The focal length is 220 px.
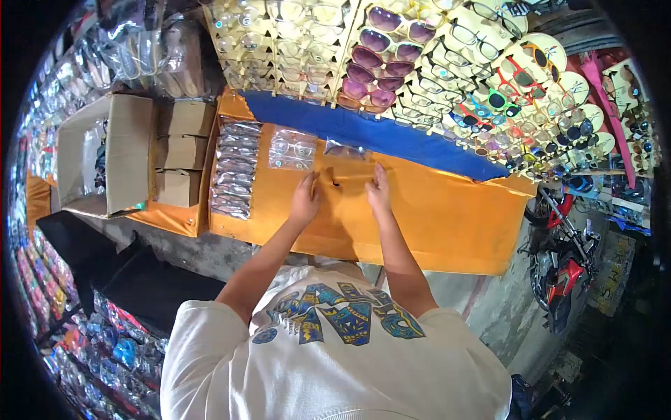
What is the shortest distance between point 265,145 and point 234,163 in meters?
0.120

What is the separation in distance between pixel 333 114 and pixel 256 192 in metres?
0.351

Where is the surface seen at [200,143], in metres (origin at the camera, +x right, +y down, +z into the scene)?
(-0.443, -0.230, 0.554)

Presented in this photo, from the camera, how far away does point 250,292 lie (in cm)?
36.7

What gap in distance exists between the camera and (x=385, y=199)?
582mm

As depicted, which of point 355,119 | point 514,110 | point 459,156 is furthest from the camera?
point 459,156

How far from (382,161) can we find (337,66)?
0.359 metres

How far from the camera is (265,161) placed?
0.660 metres

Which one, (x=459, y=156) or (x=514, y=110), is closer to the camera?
(x=514, y=110)

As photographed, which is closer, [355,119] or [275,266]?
[275,266]

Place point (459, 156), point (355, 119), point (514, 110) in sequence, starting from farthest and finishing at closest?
1. point (459, 156)
2. point (355, 119)
3. point (514, 110)

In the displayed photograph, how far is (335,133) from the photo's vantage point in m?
0.639

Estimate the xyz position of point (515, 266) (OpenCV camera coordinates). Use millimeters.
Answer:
(1960, 568, 1738)

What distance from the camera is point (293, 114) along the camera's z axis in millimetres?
609

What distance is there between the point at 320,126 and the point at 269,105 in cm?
18.0

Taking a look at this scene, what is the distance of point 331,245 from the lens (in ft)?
2.527

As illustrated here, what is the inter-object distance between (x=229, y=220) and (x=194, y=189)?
0.543 ft

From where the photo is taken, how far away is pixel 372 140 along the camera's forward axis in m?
0.647

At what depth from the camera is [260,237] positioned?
720 millimetres

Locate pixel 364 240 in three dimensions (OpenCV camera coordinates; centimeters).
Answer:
(8.7, 8.5, 72.9)

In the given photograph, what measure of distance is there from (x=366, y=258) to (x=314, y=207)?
0.313 m

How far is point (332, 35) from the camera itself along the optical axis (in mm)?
342
